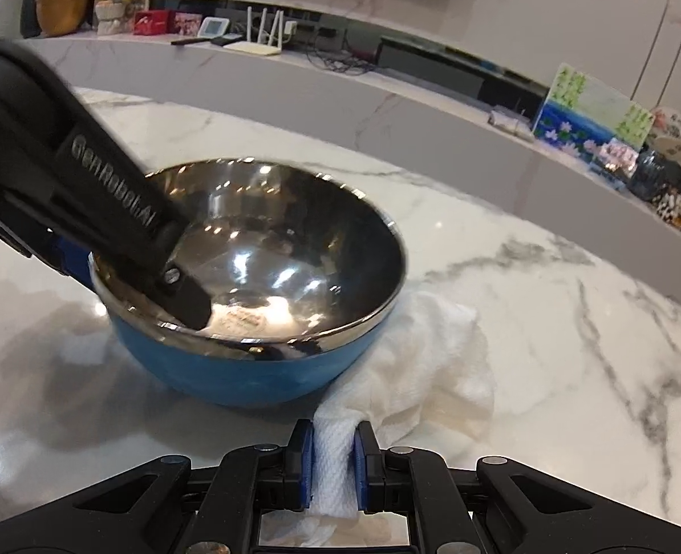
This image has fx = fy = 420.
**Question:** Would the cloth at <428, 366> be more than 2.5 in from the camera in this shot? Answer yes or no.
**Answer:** Yes

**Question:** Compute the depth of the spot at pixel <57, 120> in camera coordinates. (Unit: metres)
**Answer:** 0.078 m

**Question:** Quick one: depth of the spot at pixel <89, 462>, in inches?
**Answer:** 5.5 in

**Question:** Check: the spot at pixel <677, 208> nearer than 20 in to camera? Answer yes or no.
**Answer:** No

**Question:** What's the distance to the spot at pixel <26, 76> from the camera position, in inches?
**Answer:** 2.7 in

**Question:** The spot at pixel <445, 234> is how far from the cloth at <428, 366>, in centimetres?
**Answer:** 22.2 cm

